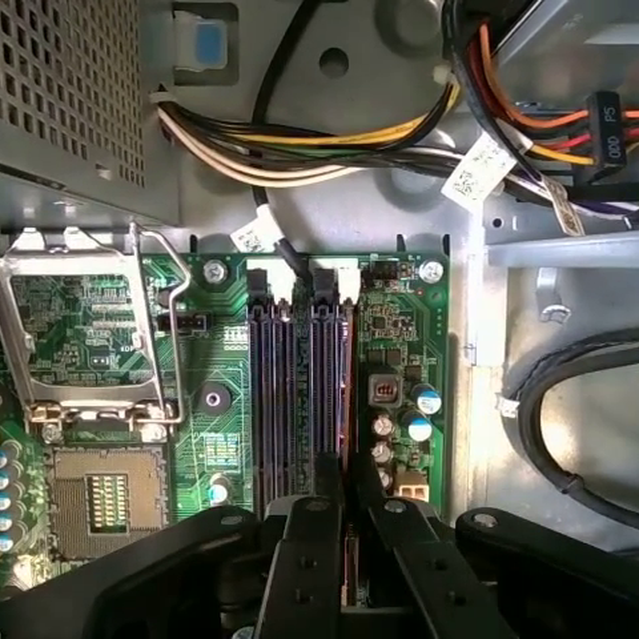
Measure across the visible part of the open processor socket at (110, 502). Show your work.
True size ~ 4.0 cm
Edges: (51, 504), (166, 502)
Apparent size = sqrt((166 - 51)**2 + (504 - 502)**2) = 115 px
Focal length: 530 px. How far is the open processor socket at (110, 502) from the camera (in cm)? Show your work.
Distance from the camera = focal length * true size / apparent size = 530 * 4.0 / 115 = 18.4 cm
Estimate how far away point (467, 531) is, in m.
0.106
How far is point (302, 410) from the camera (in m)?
0.176
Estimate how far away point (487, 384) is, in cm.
19.6
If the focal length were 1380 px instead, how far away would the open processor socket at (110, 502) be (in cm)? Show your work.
Distance from the camera = focal length * true size / apparent size = 1380 * 4.0 / 115 = 48.0 cm
